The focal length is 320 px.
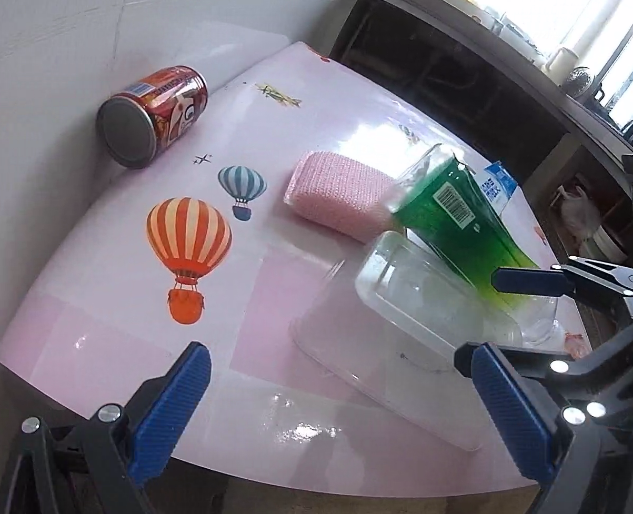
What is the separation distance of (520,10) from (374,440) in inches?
73.17

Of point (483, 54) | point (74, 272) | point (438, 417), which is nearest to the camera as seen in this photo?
point (74, 272)

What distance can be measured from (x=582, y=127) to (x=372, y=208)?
3.480ft

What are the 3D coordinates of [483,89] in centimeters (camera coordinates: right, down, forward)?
(73.9, -76.1, 117.7)

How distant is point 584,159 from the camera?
0.823 m

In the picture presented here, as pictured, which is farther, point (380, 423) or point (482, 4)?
point (482, 4)

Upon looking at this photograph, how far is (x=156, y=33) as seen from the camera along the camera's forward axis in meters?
0.196

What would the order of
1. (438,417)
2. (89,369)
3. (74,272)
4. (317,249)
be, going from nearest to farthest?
(89,369) < (74,272) < (438,417) < (317,249)

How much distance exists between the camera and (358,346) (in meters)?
0.199

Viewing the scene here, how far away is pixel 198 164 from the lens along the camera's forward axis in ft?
0.802

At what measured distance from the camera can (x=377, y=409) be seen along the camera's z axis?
17.7 cm

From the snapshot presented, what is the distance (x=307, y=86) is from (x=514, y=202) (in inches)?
16.50

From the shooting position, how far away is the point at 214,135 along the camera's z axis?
27.7 centimetres

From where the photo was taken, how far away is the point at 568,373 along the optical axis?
96mm

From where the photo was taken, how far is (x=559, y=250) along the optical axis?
2.740ft

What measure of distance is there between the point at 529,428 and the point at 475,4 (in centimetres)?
176.8

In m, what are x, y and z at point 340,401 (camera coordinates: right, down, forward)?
(0.013, 0.083, 0.172)

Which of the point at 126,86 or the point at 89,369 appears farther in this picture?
the point at 126,86

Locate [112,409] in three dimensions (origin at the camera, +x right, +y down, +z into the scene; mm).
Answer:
(-55, 40, 67)

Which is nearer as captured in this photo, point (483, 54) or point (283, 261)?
point (283, 261)

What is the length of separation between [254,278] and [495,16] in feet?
5.706

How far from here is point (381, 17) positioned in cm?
115.8

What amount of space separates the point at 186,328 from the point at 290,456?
87mm
